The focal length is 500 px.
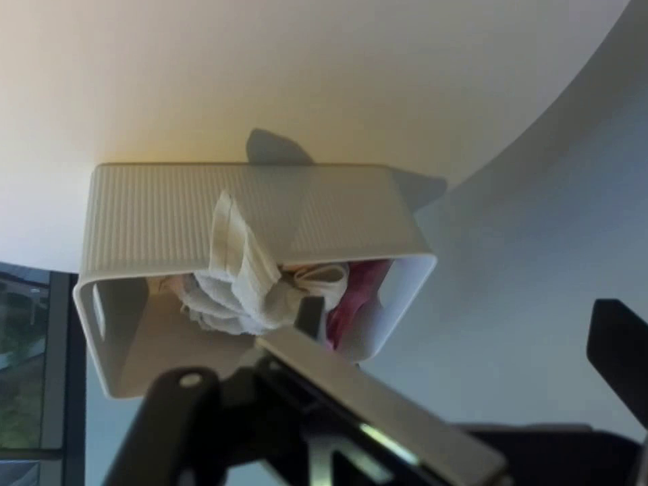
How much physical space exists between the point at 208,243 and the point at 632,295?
55.3 centimetres

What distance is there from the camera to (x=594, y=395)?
0.66 metres

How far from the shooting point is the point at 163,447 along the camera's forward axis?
0.09 metres

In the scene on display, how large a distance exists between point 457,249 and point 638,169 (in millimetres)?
345

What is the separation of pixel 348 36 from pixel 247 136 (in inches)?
6.16

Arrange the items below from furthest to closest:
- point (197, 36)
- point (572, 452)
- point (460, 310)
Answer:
point (460, 310) → point (197, 36) → point (572, 452)

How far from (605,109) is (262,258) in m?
0.58

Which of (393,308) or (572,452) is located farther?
(393,308)

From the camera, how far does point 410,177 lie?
26.91 inches

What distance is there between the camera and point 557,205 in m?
0.76

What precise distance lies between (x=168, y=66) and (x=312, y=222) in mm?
204

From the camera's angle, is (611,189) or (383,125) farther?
(611,189)

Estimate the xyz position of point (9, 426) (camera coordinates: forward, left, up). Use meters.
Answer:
(1.674, 0.999, -0.586)

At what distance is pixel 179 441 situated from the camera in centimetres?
8.8

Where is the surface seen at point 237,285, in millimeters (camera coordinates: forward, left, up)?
(478, 81, -40)

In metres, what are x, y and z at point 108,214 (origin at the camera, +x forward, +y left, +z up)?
(0.500, 0.207, 0.028)

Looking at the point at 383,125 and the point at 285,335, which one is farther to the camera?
the point at 383,125

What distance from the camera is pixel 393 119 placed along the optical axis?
583 millimetres

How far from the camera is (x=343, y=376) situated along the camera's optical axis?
0.329 ft

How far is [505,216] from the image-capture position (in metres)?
0.84

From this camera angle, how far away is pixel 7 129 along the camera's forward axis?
489 mm

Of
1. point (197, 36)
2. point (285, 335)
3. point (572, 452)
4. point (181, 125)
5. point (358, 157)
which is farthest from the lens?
point (358, 157)

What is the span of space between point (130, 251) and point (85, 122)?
5.35 inches
